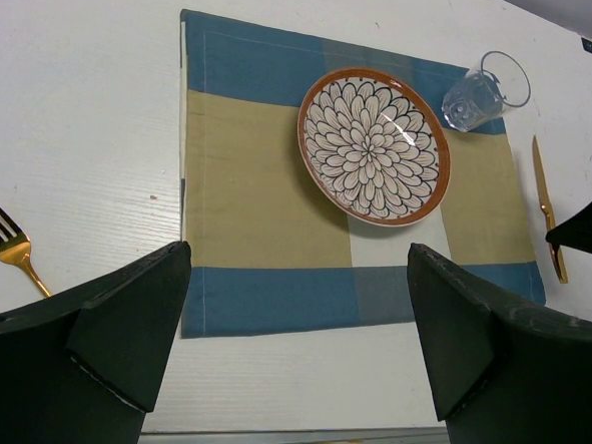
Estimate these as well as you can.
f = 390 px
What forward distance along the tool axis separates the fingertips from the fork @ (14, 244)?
10.4 centimetres.
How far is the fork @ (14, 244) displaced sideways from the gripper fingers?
25.0 centimetres to the left.
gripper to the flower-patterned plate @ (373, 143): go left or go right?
Right.
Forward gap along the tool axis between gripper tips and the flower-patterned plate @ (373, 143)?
29.7 centimetres.
